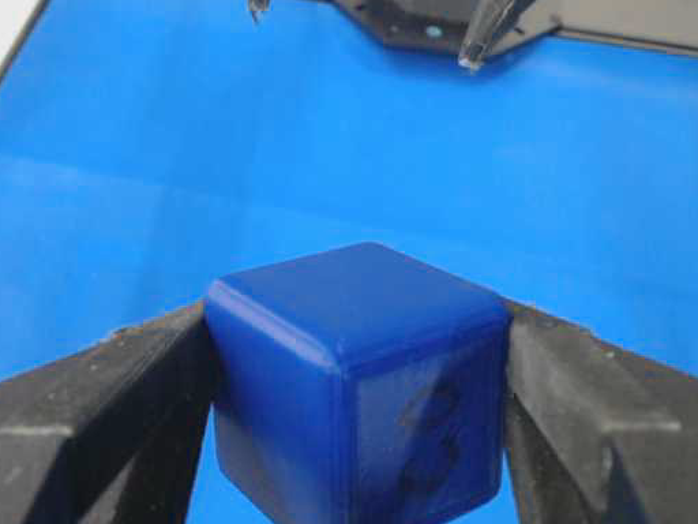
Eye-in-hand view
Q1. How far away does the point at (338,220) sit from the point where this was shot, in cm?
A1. Roughly 58.6 cm.

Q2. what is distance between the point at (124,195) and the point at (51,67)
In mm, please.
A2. ~137 mm

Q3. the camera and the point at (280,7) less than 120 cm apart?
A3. yes

